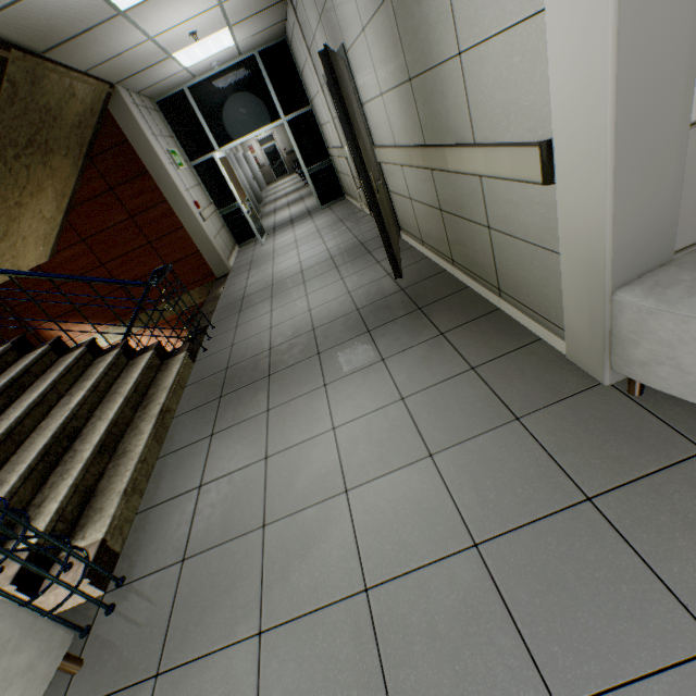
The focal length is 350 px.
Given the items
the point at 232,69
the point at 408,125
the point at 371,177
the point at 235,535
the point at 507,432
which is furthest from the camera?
the point at 232,69

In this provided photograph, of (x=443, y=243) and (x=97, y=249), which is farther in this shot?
(x=97, y=249)

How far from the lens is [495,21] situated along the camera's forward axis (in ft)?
4.97

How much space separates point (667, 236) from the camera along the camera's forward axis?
4.70ft

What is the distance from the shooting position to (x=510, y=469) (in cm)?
166

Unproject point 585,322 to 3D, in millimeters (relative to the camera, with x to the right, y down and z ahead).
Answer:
(1196, -129, 1751)

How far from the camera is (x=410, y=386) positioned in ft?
7.79

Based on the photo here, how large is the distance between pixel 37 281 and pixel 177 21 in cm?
517

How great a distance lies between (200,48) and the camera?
18.4 ft

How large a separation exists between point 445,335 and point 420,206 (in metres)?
1.60

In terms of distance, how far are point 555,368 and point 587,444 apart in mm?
541

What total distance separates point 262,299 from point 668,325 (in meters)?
4.43

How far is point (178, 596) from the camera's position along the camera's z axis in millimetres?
1786

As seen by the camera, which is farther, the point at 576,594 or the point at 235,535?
the point at 235,535

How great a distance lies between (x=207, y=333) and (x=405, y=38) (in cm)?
361

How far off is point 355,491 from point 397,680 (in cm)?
79

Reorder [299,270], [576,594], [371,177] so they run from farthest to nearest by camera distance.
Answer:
1. [299,270]
2. [371,177]
3. [576,594]

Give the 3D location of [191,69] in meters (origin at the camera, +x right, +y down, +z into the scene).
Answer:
(-2.85, -5.10, 6.36)

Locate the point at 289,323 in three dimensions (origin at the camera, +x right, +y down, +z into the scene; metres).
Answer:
(-0.66, -0.28, 3.96)

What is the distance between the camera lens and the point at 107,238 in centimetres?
643

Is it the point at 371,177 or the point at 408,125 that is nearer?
the point at 408,125

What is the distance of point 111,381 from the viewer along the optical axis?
354cm

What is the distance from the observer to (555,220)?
1691 mm
